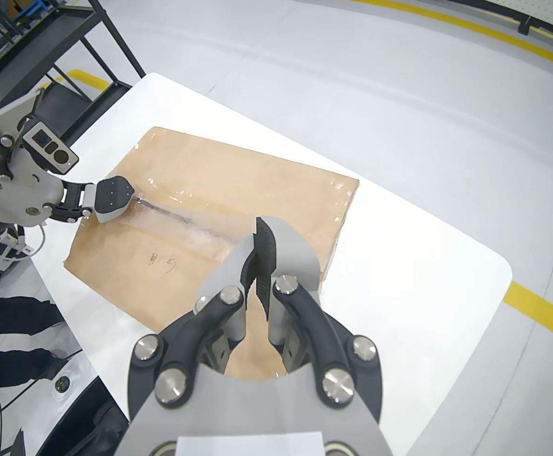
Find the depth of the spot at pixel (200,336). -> 0.07 m
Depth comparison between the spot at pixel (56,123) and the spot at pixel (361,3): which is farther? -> The spot at pixel (361,3)
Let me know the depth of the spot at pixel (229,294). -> 0.08 m
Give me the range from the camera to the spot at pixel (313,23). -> 1.39 m
